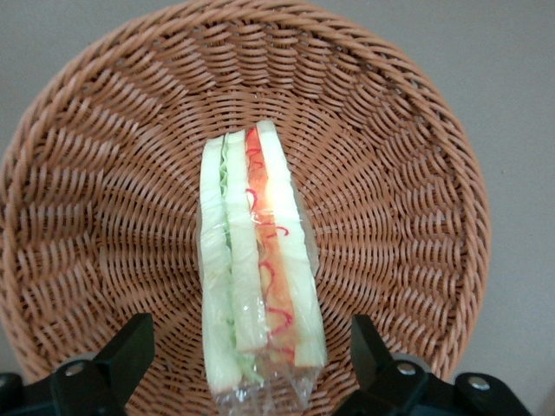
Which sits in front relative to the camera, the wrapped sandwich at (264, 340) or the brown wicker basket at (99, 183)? wrapped sandwich
